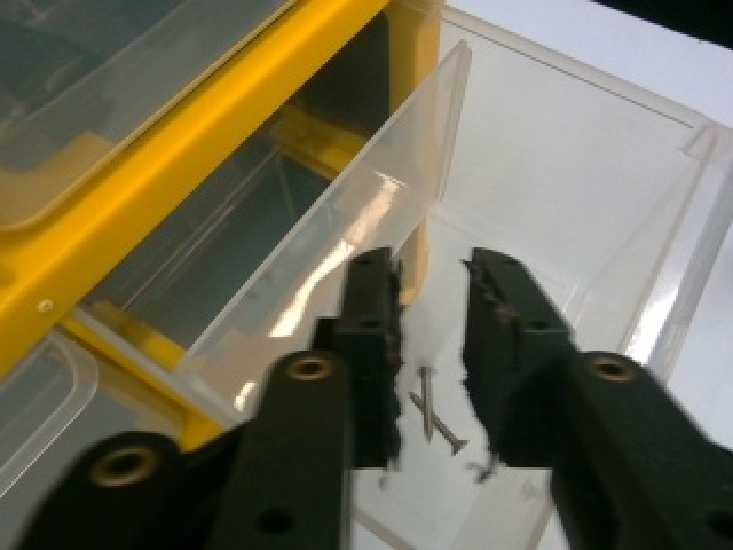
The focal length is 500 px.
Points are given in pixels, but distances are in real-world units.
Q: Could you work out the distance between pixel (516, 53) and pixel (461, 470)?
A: 8.3 in
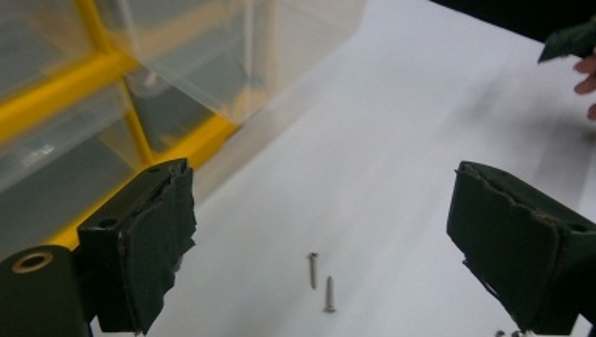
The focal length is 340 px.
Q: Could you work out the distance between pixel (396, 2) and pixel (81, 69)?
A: 17.9 in
